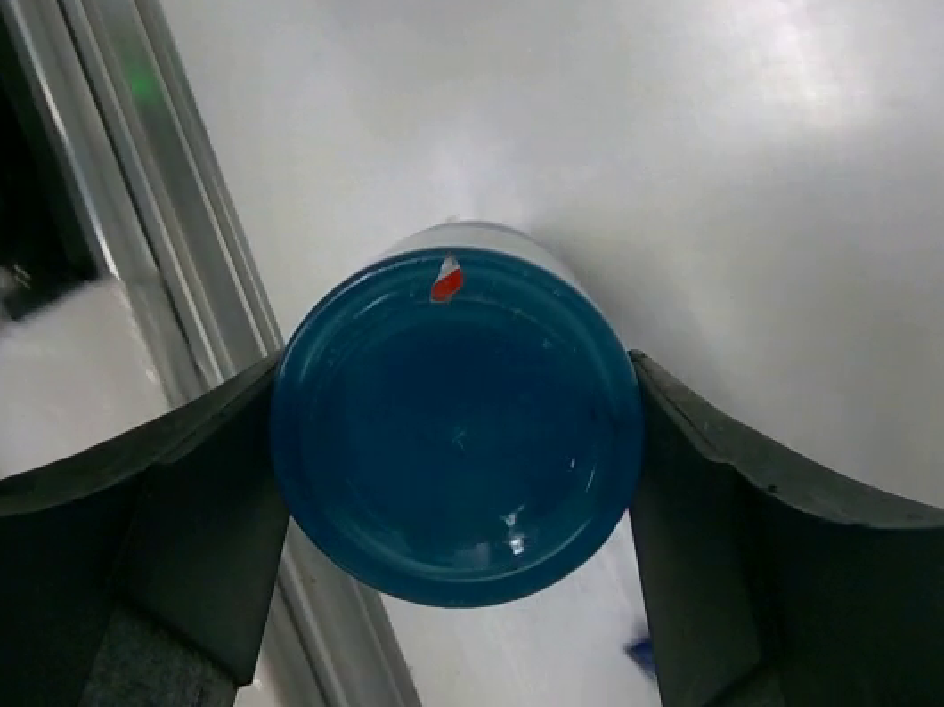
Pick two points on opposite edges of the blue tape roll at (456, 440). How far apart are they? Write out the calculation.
Real size ≈ 6.3 cm
Edges: (456, 246), (456, 608)
Apparent size = 608 - 246 = 362 px
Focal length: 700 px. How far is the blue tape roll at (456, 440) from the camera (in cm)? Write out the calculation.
Depth = focal length · real size / apparent size = 700 · 6.3 / 362 = 12.2 cm
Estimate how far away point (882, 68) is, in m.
0.17
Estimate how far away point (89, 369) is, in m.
0.30
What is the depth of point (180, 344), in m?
0.29
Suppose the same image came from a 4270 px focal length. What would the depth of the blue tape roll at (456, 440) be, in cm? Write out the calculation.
Depth = focal length · real size / apparent size = 4270 · 6.3 / 362 = 74.3 cm
